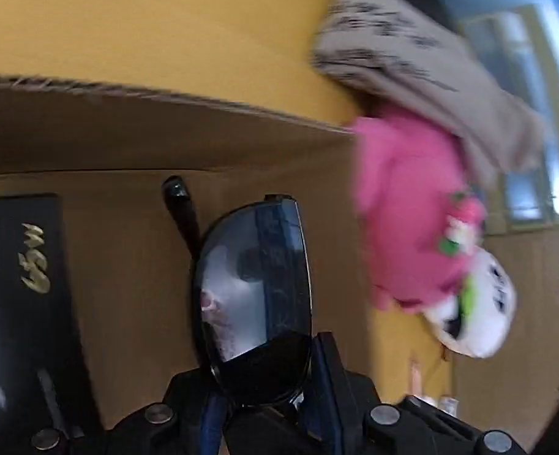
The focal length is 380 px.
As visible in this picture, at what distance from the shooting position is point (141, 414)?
7.6 centimetres

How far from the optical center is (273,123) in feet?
0.415

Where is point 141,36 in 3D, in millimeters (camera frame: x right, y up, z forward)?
(-79, 111, 188)

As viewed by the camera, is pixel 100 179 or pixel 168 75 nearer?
pixel 100 179

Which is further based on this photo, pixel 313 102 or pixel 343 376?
pixel 313 102

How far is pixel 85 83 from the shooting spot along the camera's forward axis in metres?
0.071

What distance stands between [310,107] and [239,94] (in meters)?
0.094

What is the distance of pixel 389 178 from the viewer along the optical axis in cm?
32.6

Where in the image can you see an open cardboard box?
[73, 125]

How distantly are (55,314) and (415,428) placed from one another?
9.6 centimetres

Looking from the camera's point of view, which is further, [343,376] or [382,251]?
[382,251]

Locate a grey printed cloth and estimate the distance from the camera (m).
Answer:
[416, 51], 0.328 m

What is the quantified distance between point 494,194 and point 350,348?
56.5cm

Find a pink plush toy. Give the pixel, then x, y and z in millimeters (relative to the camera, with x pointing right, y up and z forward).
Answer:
(410, 211), at (111, 14, 307)

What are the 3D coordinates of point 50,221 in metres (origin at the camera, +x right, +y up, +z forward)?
(-0.063, 0.002, 0.090)

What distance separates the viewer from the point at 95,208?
5.86 inches

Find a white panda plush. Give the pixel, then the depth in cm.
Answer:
(477, 309), 46.3 cm

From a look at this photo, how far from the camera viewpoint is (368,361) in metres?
0.168

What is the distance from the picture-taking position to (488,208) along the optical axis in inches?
23.85

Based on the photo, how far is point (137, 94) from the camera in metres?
0.082

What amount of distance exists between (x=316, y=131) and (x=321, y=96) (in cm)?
22.0
